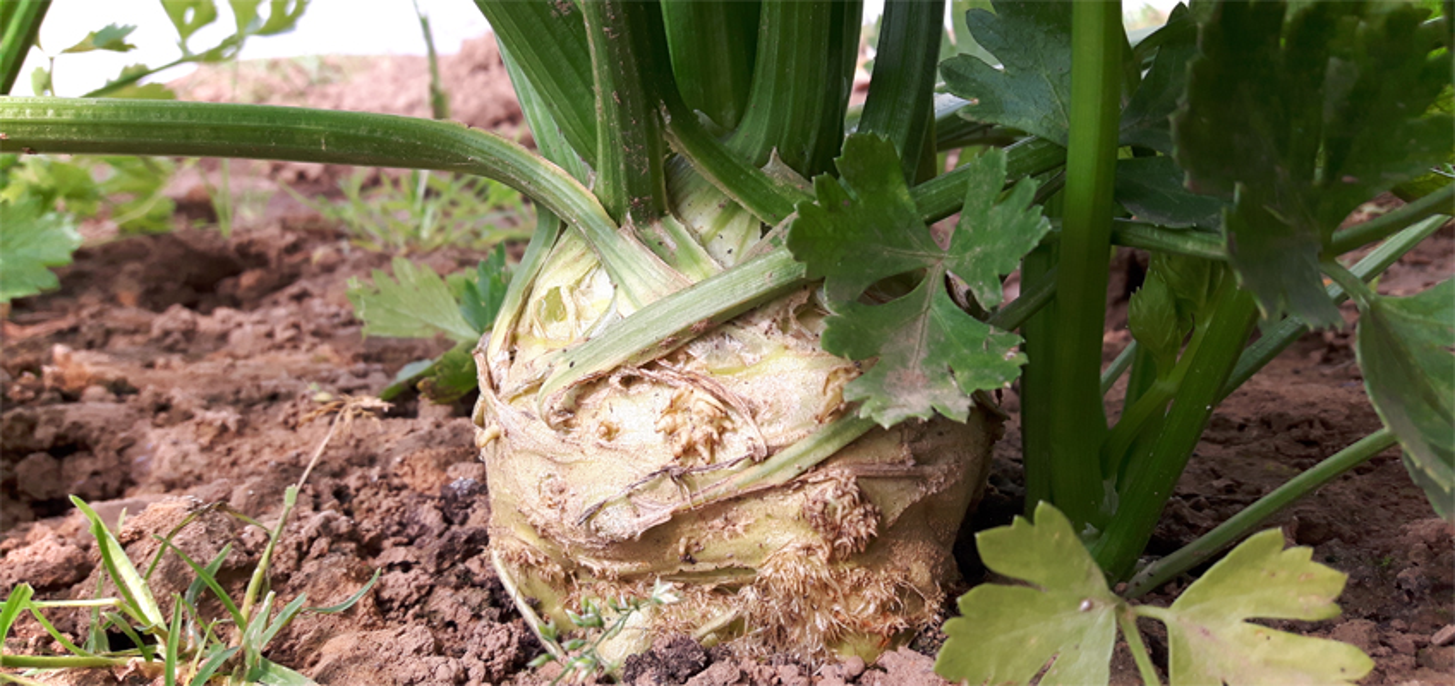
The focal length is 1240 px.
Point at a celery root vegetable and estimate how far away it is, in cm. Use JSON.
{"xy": [724, 482], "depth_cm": 28.9}
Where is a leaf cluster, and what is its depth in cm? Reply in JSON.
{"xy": [918, 306], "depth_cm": 26.3}
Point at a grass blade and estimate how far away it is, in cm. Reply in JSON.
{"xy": [120, 568], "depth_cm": 31.4}
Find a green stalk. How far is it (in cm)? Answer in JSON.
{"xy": [1176, 433], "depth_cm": 28.4}
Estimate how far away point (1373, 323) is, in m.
0.24
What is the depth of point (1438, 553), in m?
0.31
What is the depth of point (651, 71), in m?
0.29
